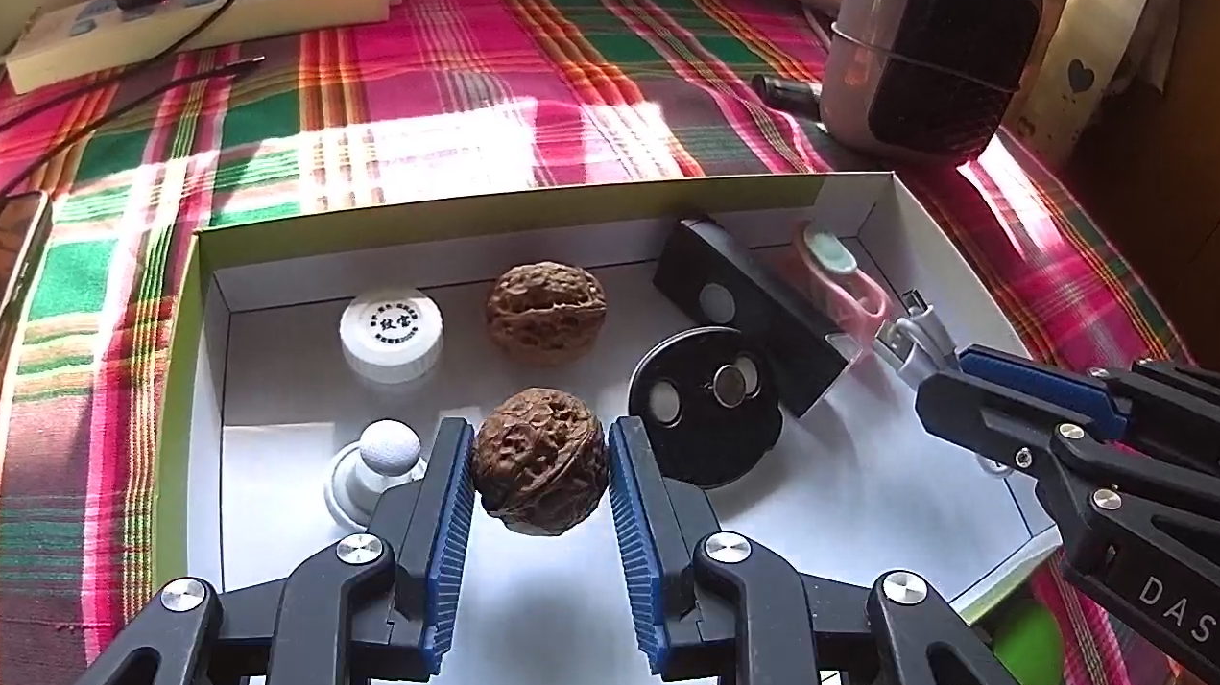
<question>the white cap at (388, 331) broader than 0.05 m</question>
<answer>no</answer>
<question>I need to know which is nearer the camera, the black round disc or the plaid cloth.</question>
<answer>black round disc</answer>
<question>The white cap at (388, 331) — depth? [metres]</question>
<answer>0.147</answer>
